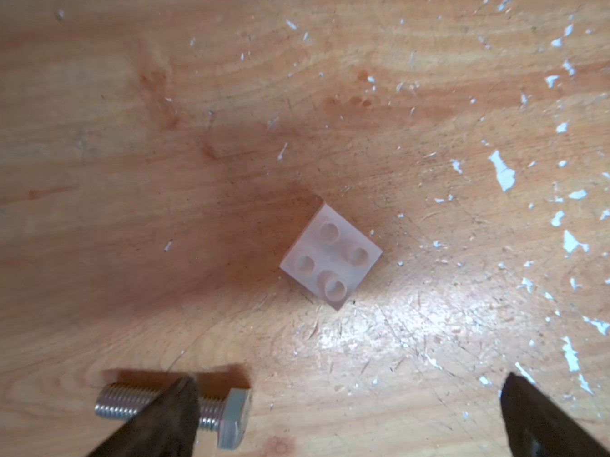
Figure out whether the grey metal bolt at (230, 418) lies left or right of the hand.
Left for the grey metal bolt at (230, 418).
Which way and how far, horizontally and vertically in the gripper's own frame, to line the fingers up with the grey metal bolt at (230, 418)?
It's 0.050 metres to the left and 0.045 metres down in the gripper's frame.
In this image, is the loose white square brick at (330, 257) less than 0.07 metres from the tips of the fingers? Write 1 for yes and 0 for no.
1
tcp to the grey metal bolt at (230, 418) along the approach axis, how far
About 0.020 metres.
